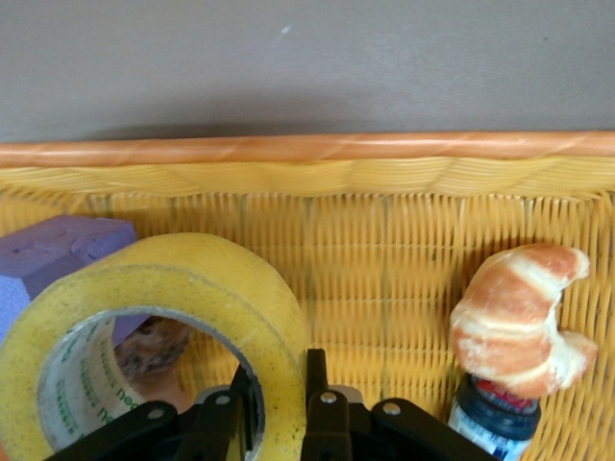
From the surface at (411, 246) to the surface at (505, 225) it is 6 cm.
The camera sees the surface at (405, 371) at a depth of 26 cm.
The surface at (322, 227) lies at roughly 23 cm from the camera.
In this image, the depth of the surface at (411, 246) is roughly 23 cm.
From where the picture was taken, the surface at (551, 118) is about 21 cm away.
Of the surface at (307, 282) and the surface at (215, 59), the one with the larger depth is the surface at (307, 282).
